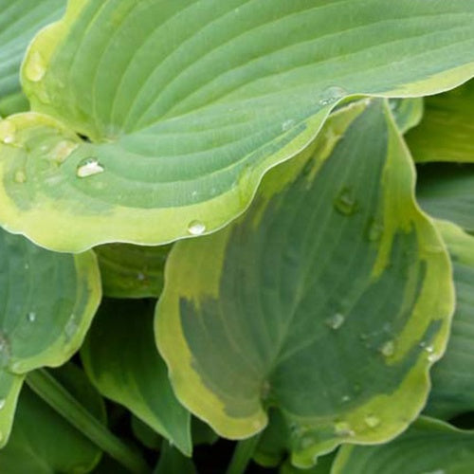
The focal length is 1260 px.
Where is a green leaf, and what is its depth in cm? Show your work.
Location: (298, 307)
Edges: (238, 435), (400, 136)
Size in pixels = √((400 − 238)² + (435 − 136)²) = 340 px
True size ≈ 15.9 cm
Distance from the camera = focal length × true size ÷ size in pixels = 1260 × 15.9 ÷ 340 = 58.9 cm
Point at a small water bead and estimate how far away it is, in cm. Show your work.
Location: (35, 67)
Edges: (34, 82), (36, 51)
Size in pixels = √((36 − 34)² + (82 − 51)²) = 31 px
True size ≈ 1.4 cm
Distance from the camera = focal length × true size ÷ size in pixels = 1260 × 1.4 ÷ 31 = 56.9 cm
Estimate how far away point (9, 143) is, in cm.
54.7
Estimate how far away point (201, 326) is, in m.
0.59
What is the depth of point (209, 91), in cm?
54.4
